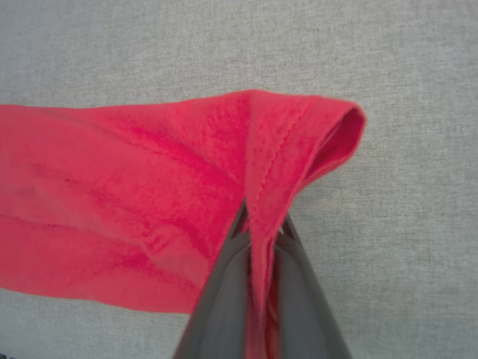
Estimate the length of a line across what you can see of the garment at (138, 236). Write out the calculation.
Real size ~ 13.4 cm
Edge pixels: (132, 309), (151, 104)
Apparent size = sqrt((151 - 132)**2 + (309 - 104)**2) = 206 px
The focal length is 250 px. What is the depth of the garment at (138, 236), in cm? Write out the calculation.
Distance from the camera = focal length * real size / apparent size = 250 * 13.4 / 206 = 16.3 cm
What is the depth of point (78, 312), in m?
0.18
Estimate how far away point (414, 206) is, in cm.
12.6
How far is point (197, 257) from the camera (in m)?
0.14
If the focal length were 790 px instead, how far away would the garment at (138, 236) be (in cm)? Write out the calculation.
Distance from the camera = focal length * real size / apparent size = 790 * 13.4 / 206 = 51.4 cm
